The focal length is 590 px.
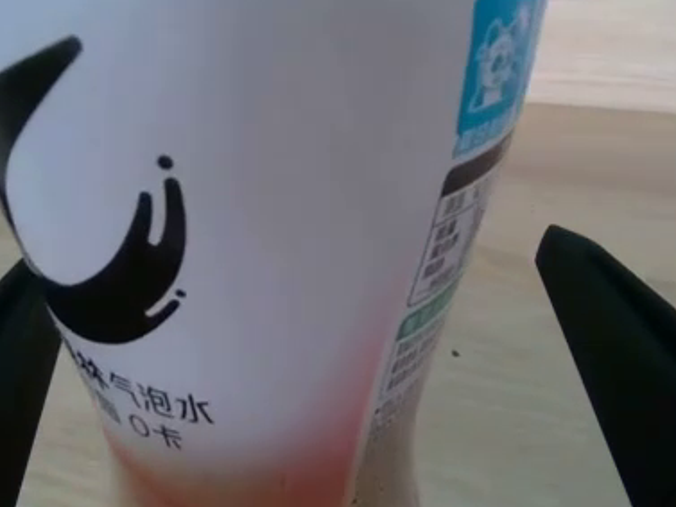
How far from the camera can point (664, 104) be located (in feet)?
1.41

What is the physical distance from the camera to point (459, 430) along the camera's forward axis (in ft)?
0.66

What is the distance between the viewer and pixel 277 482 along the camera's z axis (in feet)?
0.26

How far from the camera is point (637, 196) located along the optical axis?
335 mm

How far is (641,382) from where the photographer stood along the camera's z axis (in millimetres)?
93

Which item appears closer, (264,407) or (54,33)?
(54,33)

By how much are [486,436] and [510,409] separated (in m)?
0.02

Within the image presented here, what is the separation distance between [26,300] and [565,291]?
0.317 ft

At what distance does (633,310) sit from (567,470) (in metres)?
0.11

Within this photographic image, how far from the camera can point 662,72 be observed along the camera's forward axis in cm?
42.1

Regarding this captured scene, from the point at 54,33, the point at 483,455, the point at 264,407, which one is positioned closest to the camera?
the point at 54,33

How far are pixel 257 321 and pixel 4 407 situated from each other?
4.6 cm

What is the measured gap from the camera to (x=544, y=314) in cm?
25.3

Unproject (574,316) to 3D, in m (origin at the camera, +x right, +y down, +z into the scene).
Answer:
(0.043, 0.011, 0.112)

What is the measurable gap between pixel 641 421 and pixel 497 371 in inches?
5.31

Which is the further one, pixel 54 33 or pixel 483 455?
pixel 483 455

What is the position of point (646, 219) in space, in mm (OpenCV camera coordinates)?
(155, -17, 317)

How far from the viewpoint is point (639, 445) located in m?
0.09

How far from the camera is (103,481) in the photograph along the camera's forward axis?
17.9 centimetres

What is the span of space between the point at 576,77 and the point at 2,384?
0.44 m

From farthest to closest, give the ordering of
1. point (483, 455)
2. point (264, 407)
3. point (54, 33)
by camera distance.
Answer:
point (483, 455)
point (264, 407)
point (54, 33)

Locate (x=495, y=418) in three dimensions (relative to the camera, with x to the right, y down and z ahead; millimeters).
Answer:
(54, 57, 208)
